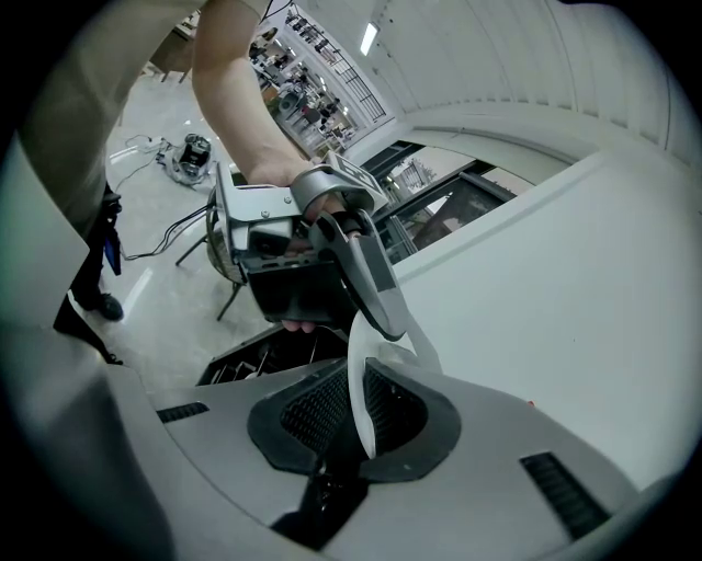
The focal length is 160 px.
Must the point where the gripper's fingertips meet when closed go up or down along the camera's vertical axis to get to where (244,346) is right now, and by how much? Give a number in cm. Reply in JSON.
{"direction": "down", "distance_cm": 16.0}

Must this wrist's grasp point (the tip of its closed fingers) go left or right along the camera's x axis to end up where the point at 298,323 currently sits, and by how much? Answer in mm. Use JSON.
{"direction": "left", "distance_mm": 44}

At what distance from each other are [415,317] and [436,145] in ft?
8.088

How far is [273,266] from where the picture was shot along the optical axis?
12.5 centimetres

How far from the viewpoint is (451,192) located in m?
1.271

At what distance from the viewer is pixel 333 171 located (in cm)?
11.0

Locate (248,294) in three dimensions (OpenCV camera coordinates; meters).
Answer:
(-0.818, 0.106, 1.088)

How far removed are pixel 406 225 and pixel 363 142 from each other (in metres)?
3.486

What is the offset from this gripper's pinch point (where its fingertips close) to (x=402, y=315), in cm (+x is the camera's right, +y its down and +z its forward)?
(3.8, -2.7, 1.2)

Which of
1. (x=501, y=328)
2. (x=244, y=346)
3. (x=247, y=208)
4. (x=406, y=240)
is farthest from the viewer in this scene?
(x=406, y=240)

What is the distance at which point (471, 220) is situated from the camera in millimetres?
1003

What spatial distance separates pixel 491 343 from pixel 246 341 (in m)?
0.738

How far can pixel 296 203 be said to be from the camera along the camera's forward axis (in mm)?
105

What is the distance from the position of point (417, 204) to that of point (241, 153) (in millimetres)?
1547

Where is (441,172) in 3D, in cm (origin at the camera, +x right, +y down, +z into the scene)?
(86.4, -113.6, 147.2)

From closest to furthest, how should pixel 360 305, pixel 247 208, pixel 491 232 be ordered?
pixel 247 208 → pixel 360 305 → pixel 491 232

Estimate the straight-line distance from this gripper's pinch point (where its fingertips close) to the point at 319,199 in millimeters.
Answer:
113

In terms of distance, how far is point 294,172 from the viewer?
0.394 feet

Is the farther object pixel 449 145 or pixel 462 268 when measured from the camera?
pixel 449 145

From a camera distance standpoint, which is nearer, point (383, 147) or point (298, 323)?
point (298, 323)

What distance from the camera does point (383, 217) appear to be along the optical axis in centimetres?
152.4

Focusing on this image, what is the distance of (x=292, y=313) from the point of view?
0.412 ft

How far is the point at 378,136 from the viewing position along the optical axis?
304.6cm

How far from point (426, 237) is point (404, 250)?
209 millimetres

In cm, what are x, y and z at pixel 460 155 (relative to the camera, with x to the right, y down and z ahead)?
(110.2, -137.2, 140.0)

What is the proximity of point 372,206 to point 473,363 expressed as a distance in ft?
1.611

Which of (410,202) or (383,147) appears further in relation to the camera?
(383,147)
